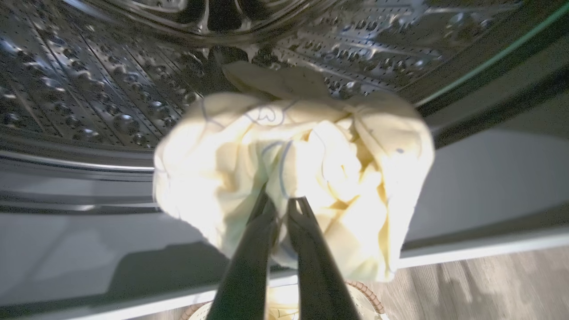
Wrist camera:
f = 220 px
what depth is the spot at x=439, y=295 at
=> 0.465 m from the camera.
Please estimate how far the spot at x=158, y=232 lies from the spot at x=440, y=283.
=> ~0.597 m
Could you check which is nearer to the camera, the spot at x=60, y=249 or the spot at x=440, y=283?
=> Looks like the spot at x=60, y=249.
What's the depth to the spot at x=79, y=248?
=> Roughly 0.127 m from the viewpoint.
